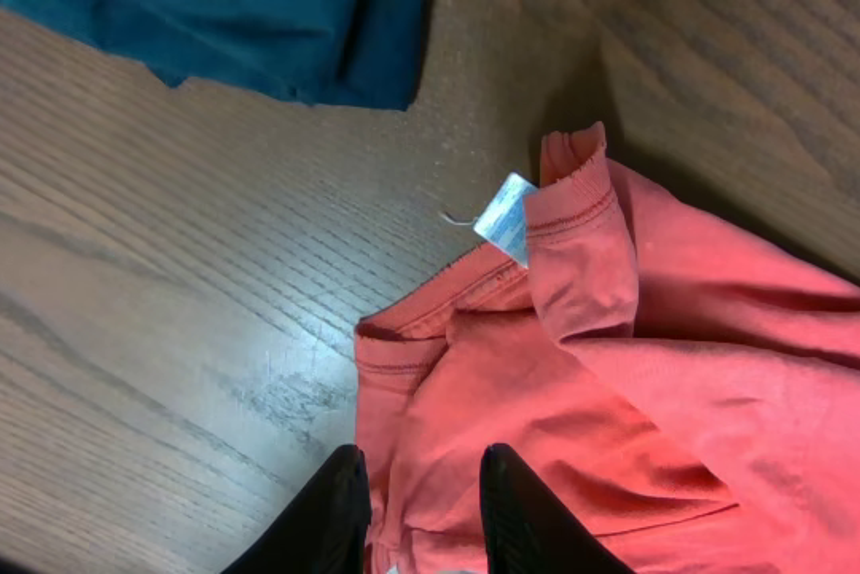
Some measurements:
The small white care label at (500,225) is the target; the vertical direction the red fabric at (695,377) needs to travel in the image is up.
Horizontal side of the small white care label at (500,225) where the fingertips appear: left
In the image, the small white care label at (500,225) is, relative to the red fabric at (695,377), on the left.
